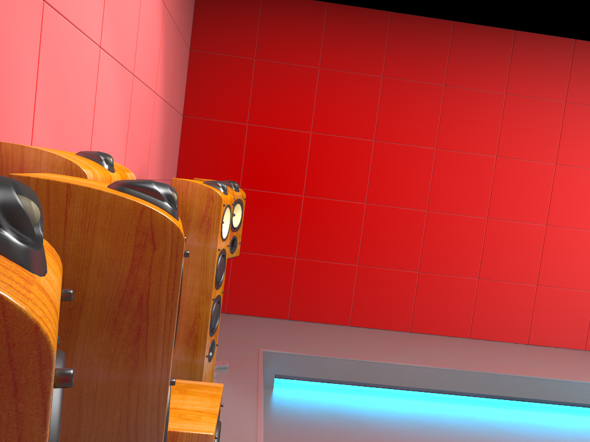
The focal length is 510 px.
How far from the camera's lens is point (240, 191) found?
280 cm

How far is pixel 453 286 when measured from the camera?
415 centimetres

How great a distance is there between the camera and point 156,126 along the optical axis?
3043 millimetres

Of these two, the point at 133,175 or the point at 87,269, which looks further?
the point at 133,175

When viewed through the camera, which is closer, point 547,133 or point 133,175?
point 133,175

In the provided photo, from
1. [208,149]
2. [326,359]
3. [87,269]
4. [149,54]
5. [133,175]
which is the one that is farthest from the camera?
[208,149]

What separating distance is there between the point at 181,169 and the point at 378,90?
165 cm

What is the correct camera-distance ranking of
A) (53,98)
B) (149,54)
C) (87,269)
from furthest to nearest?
(149,54)
(53,98)
(87,269)

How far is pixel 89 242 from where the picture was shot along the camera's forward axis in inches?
27.0

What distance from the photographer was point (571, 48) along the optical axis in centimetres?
407

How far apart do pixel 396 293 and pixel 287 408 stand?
4.88 feet

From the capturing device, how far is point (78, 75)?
5.71 ft

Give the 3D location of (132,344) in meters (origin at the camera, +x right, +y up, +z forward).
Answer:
(-0.23, -0.17, 0.71)

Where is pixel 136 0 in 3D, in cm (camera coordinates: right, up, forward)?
(-72, 101, 233)

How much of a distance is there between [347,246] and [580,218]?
6.33 feet

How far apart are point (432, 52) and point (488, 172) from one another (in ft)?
3.44

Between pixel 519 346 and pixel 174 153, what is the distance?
312 cm

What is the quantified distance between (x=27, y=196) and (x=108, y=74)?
1.95 m

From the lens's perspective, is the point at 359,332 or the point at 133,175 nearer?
the point at 133,175

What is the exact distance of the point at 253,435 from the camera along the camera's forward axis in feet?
7.11

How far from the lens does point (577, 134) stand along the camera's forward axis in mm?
4126

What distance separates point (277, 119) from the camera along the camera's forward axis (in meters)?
3.96

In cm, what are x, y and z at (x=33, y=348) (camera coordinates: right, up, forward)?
(-11, -6, 22)
